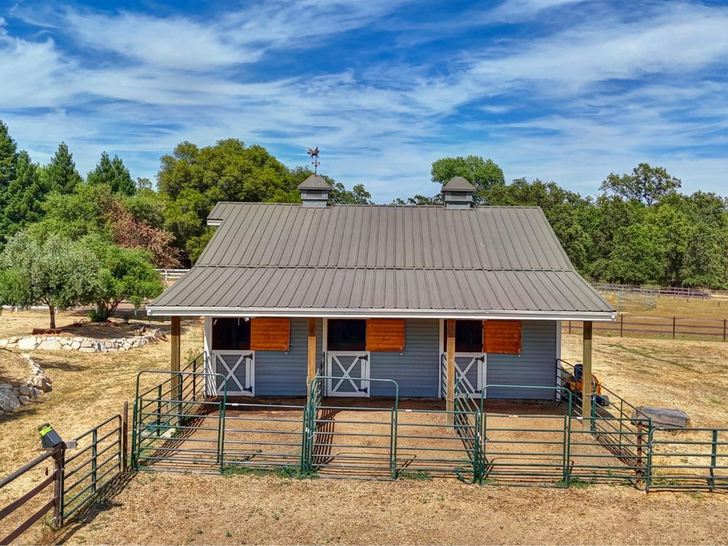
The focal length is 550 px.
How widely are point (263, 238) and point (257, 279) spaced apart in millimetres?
2383

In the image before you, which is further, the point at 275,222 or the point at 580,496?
the point at 275,222

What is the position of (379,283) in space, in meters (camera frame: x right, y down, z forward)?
(0.37, 0.23, 12.67)

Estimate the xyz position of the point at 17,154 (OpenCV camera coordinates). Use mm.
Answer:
(-29971, -10252, 48645)

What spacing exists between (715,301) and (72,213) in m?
49.9

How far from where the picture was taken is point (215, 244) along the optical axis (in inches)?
576

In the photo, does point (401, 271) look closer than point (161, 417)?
No

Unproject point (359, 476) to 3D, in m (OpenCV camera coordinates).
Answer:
(-0.07, 3.31, 8.90)

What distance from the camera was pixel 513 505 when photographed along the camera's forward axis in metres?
7.94

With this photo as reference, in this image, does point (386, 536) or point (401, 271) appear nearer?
point (386, 536)

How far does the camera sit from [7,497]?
8.48 meters

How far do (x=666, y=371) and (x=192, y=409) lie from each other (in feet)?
50.4

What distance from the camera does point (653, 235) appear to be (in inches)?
2021

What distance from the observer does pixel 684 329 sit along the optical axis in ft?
91.0

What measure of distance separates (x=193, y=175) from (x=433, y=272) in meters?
32.2

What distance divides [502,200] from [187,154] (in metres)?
30.3

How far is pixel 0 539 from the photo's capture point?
6909 millimetres

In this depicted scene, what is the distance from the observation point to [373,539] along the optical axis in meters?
6.97

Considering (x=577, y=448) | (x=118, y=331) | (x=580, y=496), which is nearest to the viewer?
(x=580, y=496)

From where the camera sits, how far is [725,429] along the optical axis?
7.97 meters

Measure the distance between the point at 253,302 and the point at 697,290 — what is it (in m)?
48.8

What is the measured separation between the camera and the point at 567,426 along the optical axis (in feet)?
28.7

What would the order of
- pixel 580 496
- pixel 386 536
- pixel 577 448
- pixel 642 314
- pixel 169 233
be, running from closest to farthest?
pixel 386 536
pixel 580 496
pixel 577 448
pixel 642 314
pixel 169 233
